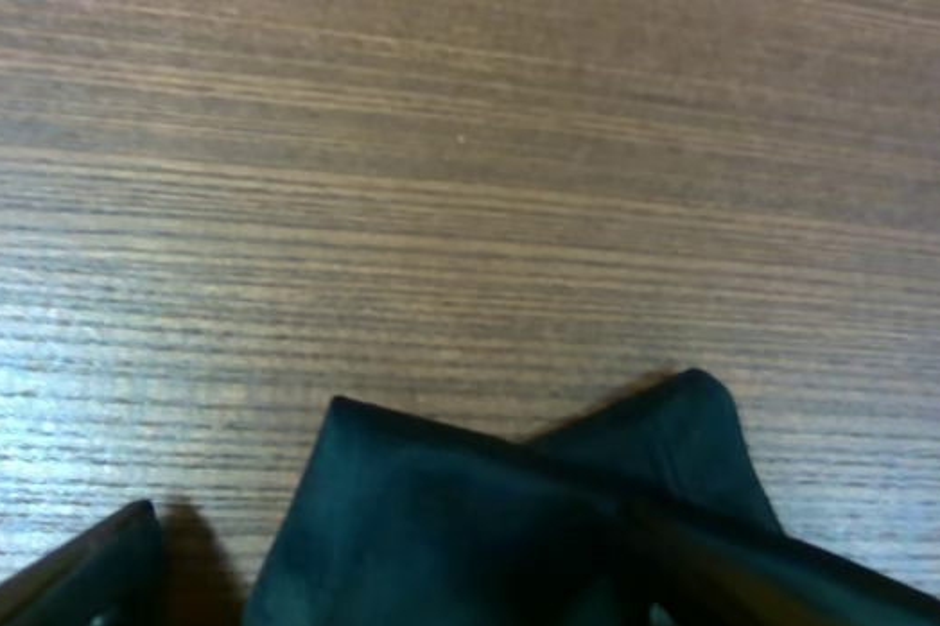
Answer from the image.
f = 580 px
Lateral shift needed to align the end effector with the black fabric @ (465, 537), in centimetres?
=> Right 1.4 centimetres
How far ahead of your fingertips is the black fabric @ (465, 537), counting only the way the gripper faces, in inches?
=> 0.3 inches
